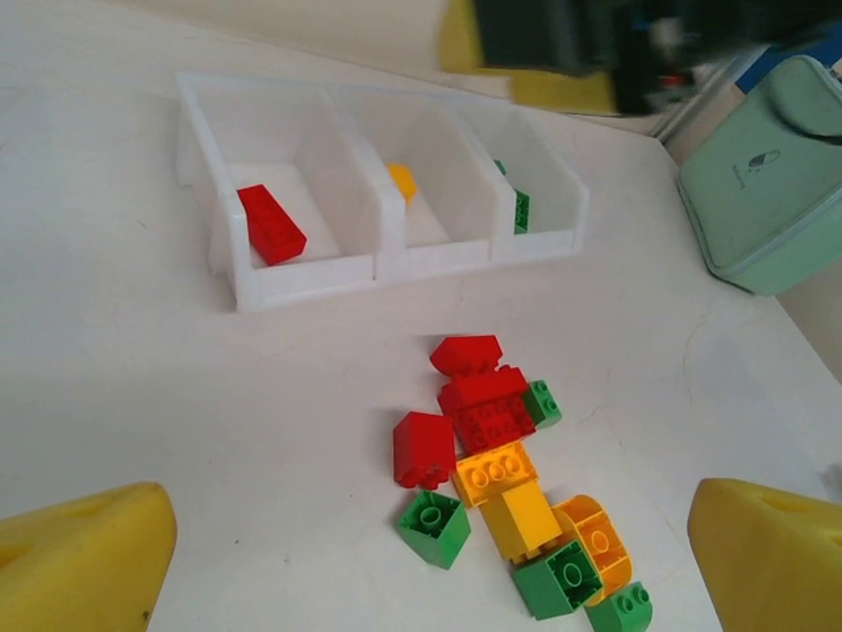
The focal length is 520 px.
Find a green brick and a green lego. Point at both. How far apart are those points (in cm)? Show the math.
Green brick: pixel (542, 407), depth ~ 39.6 cm
Green lego: pixel (434, 526), depth ~ 31.4 cm
Difference in the image plane ~ 10.2 cm
Depth difference = 39.6 - 31.4 = 8.2 cm
Distance = sqrt(difference in the image plane**2 + depth difference**2) = sqrt(10.2**2 + 8.2**2) = 13.1 cm
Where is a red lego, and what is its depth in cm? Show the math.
Pixel: (425, 450)
Edge pixels: (424, 414), (424, 487)
Apparent size = 487 - 414 = 73 px
Actual size ~ 4.8 cm
Distance from the camera = focal length * actual size / apparent size = 520 * 4.8 / 73 = 34.2 cm
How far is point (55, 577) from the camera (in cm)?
6.6
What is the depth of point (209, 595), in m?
0.266
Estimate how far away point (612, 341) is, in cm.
52.3
